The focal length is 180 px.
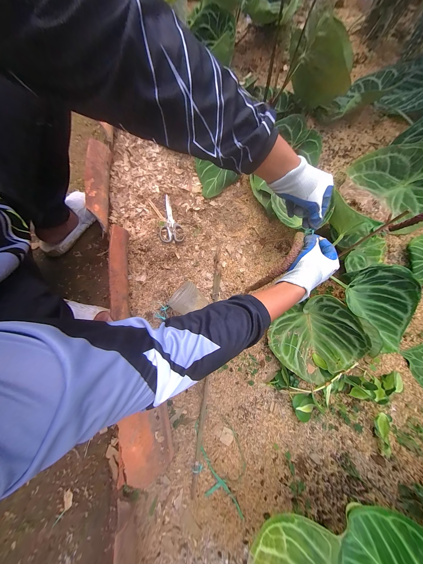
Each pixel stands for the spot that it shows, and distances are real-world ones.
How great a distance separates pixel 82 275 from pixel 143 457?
53.2cm

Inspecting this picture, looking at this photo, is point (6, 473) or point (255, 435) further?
point (255, 435)

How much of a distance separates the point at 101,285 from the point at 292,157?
0.596m

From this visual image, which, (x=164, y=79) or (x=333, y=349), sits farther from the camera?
(x=333, y=349)

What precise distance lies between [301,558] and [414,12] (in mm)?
1572

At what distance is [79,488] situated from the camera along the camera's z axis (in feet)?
1.463

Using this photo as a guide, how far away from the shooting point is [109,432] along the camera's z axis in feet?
1.538

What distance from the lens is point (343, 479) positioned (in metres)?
0.414

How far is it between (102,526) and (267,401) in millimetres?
478

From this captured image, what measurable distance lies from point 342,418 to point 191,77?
0.716 m

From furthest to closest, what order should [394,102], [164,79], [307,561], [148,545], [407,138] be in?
[394,102] > [407,138] > [148,545] > [307,561] > [164,79]

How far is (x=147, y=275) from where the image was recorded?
1.797 ft

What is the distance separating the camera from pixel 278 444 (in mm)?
437

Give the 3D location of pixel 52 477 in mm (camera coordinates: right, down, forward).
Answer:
(-405, 498, 453)

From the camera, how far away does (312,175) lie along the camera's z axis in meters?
0.297

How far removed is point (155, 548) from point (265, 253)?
751 mm

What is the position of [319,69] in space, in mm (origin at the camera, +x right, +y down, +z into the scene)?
(288, -567, 473)

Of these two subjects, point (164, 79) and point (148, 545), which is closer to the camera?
point (164, 79)

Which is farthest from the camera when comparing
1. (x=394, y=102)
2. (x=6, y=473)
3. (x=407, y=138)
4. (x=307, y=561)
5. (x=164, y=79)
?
(x=394, y=102)

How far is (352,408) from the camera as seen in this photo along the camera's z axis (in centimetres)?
45.4

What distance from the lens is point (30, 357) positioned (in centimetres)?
14.1

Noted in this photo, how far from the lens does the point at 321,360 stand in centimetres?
47.8

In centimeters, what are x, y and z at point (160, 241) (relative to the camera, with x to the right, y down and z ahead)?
(-16.0, -12.7, 55.9)
